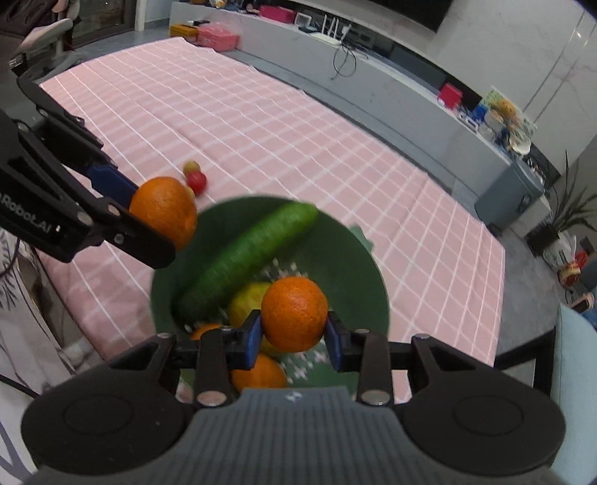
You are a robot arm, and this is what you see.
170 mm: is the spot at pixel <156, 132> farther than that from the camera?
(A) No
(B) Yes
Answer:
B
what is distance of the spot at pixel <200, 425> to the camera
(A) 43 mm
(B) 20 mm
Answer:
A
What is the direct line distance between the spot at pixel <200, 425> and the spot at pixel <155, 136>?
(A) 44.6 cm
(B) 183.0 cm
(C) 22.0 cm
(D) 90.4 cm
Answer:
A
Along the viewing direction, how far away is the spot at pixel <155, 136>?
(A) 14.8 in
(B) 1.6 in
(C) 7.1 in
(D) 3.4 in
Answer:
A
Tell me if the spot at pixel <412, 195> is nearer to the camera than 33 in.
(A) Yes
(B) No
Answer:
A
